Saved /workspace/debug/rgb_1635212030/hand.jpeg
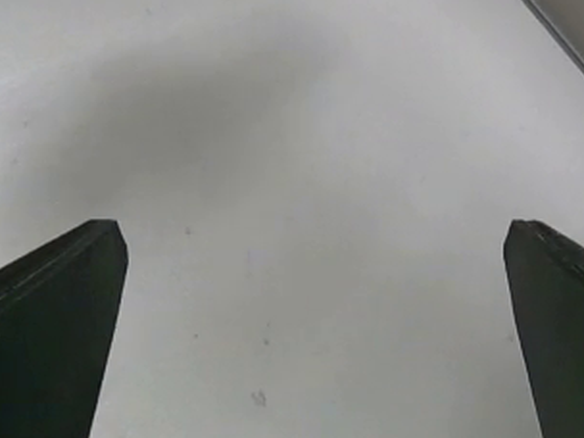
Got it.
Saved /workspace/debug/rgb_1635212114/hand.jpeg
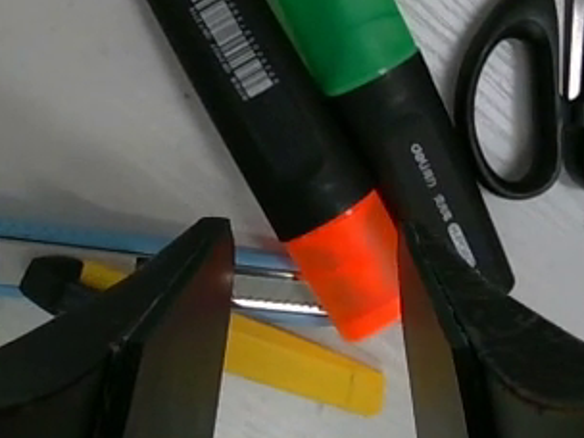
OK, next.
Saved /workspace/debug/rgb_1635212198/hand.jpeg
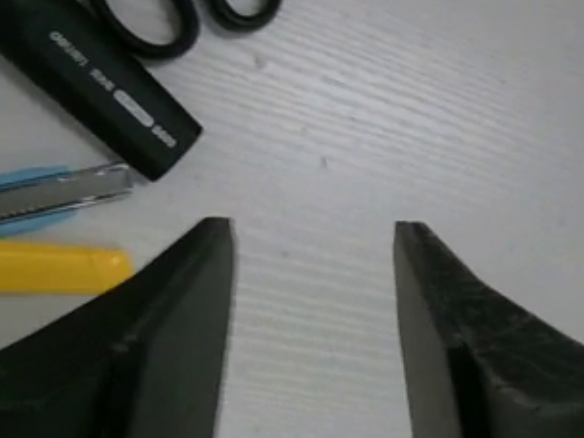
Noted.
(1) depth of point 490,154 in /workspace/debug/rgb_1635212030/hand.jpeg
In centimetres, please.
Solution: ~52.0 cm
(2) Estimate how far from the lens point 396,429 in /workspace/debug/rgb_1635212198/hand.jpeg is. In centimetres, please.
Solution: ~27.0 cm
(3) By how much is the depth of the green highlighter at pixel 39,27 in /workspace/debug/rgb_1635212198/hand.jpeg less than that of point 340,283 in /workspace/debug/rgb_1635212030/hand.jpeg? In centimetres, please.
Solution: 17.9 cm
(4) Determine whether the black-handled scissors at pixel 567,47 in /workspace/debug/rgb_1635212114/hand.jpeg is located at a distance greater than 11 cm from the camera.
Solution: yes
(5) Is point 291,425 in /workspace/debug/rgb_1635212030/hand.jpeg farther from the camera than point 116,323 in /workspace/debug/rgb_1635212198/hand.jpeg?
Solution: yes
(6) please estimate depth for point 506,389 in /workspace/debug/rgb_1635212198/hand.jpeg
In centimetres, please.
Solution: ~6.4 cm
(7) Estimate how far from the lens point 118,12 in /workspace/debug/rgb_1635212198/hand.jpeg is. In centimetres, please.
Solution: ~23.6 cm
